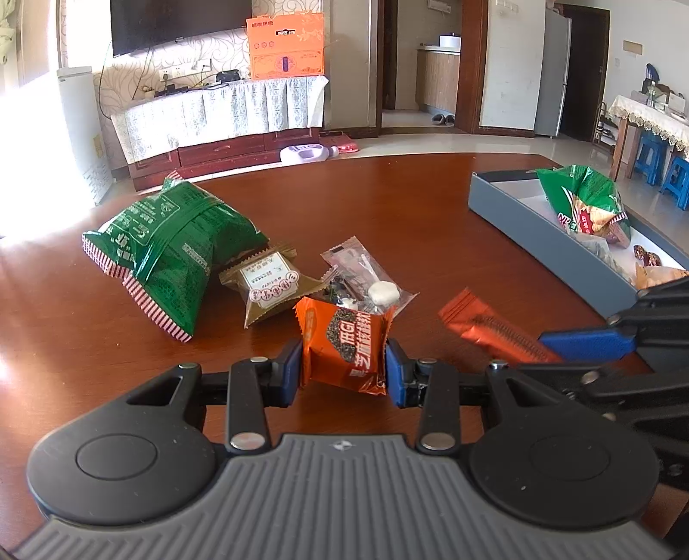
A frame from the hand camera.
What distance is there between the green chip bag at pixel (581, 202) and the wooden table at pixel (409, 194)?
207 mm
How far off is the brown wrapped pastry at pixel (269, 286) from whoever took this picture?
187 mm
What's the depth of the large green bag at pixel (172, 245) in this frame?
169 mm
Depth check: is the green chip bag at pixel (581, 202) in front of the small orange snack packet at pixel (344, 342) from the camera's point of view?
no
